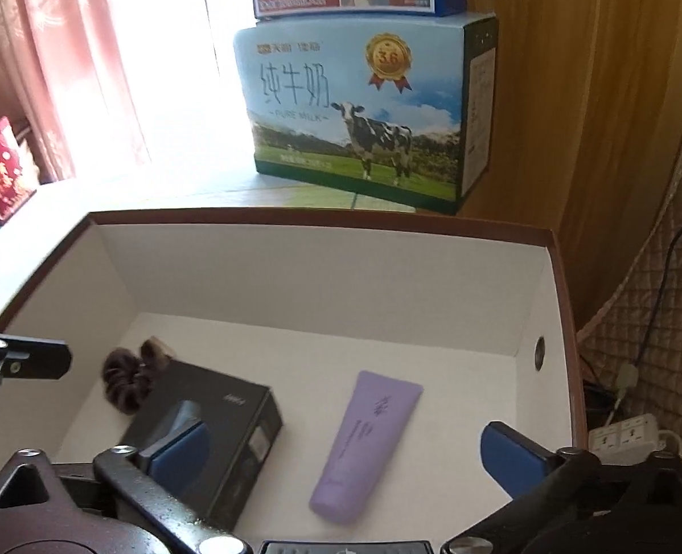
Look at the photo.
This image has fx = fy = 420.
> Where in the image do you see a big box, and how far from the camera (in inches)?
<324, 225>, 10.0 in
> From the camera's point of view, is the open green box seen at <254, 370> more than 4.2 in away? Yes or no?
There isn't an open green box in this view.
> how far between the surface at <578, 485> and the surface at <153, 492>
3.2 in.
